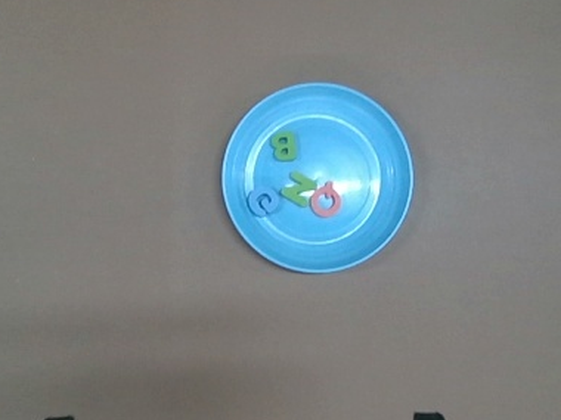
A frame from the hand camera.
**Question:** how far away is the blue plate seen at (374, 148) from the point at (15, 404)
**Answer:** Approximately 47.0 cm.

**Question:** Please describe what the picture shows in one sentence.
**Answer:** A round blue plate holding several colourful toy letters rests on a plain brown surface.

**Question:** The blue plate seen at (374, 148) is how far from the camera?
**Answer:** Approximately 60.9 cm.

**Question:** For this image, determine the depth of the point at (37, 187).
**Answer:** Approximately 61.6 cm.

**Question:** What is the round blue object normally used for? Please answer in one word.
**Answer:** Serving

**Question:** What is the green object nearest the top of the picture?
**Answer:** A green letter B

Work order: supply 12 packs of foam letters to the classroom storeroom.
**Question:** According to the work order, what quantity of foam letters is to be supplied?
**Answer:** 12 packs

